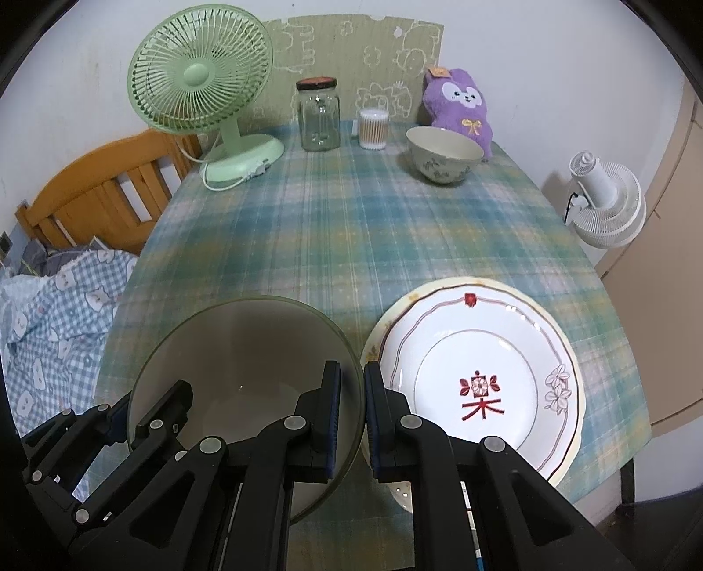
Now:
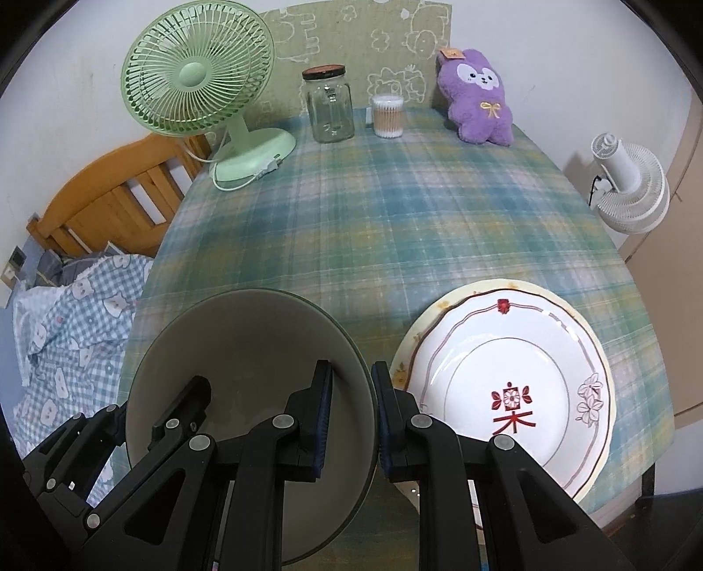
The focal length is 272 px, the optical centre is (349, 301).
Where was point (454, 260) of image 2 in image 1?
[427, 262]
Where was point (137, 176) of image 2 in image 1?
[129, 172]
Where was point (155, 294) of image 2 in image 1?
[141, 283]
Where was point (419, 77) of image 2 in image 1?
[406, 93]
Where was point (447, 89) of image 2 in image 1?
[431, 106]
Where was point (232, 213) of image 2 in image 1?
[220, 212]
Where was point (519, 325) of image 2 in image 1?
[486, 318]
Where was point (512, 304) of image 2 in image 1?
[479, 298]
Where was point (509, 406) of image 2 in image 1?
[477, 393]
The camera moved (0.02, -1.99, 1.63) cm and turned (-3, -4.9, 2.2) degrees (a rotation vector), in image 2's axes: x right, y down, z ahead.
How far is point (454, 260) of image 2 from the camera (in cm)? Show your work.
Same point in image 1: (427, 262)
Lens distortion: too large to triangulate
Estimated depth ≈ 26.8 cm
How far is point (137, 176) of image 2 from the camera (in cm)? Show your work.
Same point in image 1: (129, 172)
Lens distortion: too large to triangulate
Estimated depth ≈ 49.1 cm
